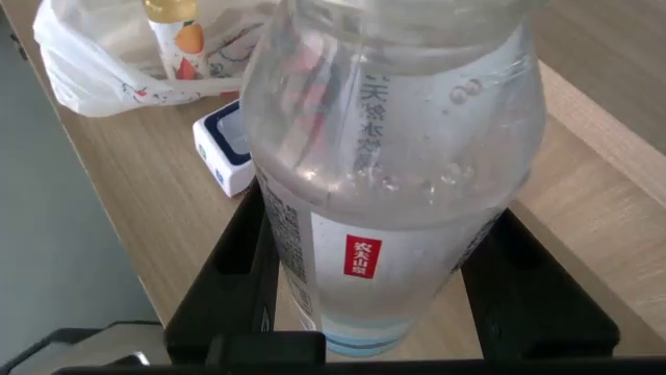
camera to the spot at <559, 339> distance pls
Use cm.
6.5 cm
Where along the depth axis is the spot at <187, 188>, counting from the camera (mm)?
451 mm
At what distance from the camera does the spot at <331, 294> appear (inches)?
3.5 in
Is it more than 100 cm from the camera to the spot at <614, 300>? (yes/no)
No
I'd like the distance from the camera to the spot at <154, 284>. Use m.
0.381 m
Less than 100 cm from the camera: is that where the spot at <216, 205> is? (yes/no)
Yes
